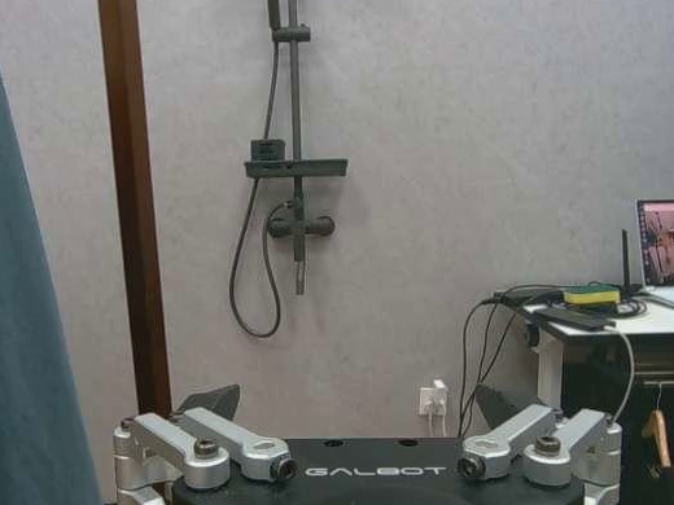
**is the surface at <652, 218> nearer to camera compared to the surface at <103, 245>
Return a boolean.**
True

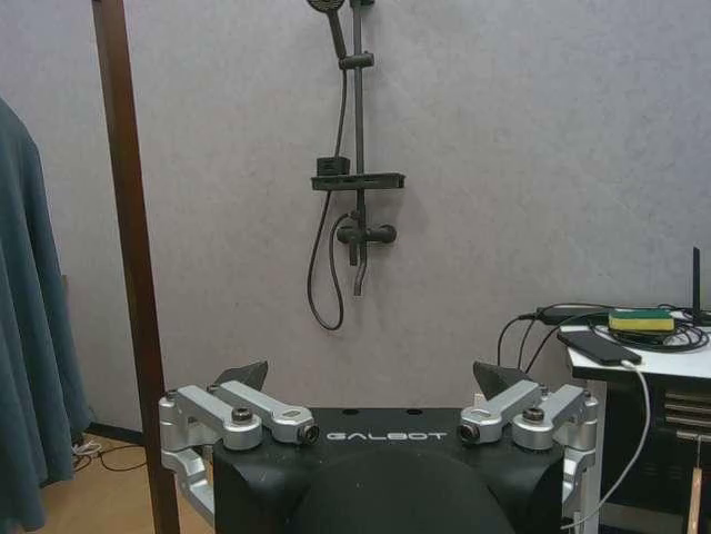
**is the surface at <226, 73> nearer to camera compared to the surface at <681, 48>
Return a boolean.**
False

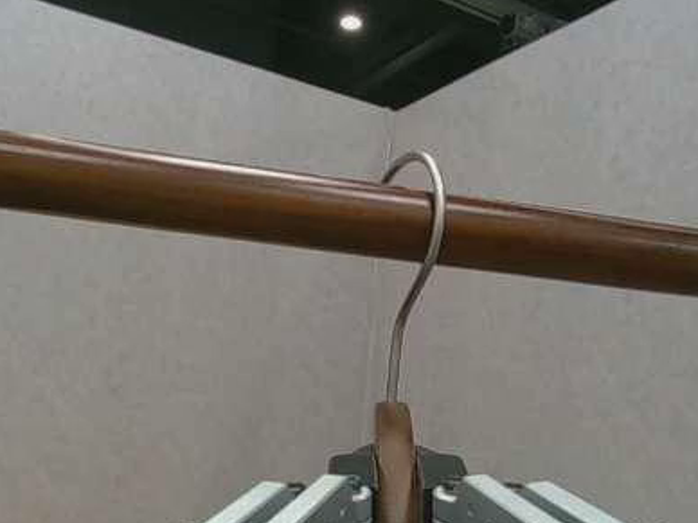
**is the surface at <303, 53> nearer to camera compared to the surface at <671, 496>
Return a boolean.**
False

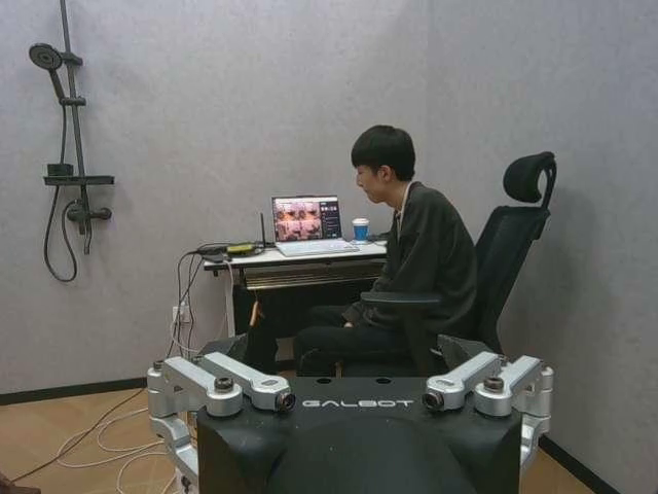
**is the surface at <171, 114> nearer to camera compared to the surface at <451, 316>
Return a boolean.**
False

